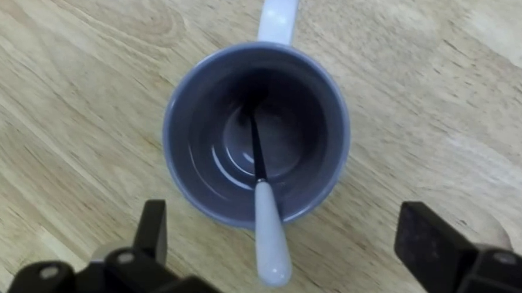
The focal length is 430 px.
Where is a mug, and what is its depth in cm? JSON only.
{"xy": [189, 146], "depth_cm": 22.7}
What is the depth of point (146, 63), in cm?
33.0
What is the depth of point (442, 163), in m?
0.297
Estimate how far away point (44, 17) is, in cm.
34.3
